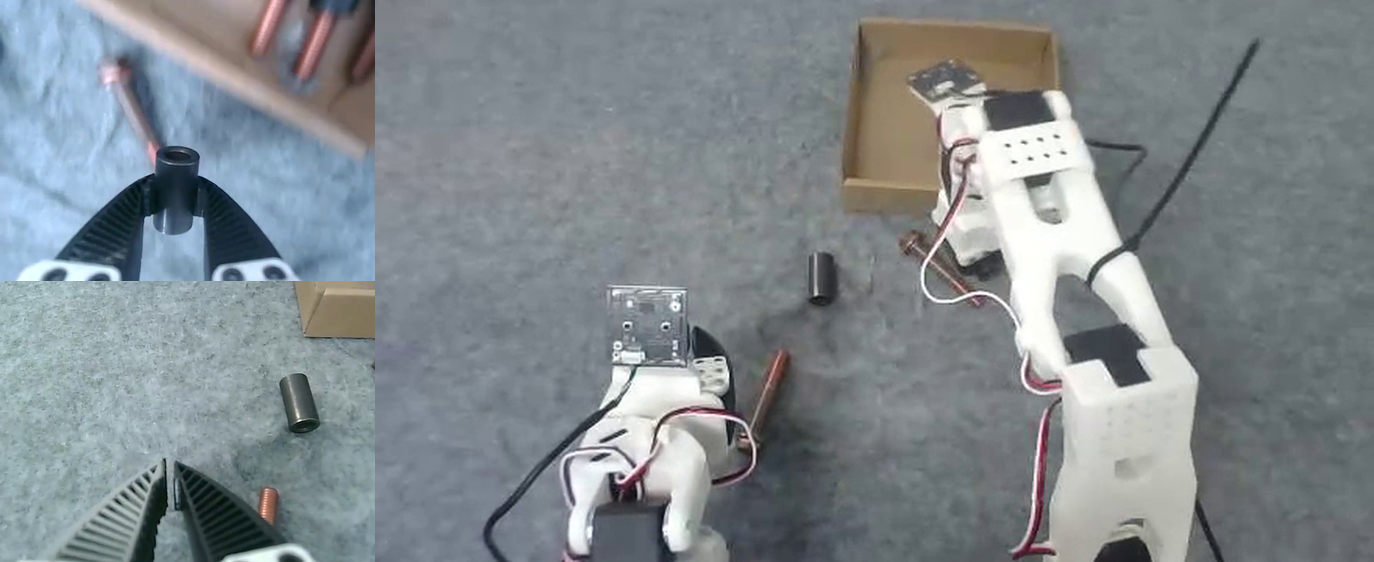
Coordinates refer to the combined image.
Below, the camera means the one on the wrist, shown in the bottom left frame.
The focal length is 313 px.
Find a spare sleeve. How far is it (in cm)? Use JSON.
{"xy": [298, 403], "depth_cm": 17.4}
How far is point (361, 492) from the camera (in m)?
0.160
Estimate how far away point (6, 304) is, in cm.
21.2
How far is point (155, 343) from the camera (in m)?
0.197
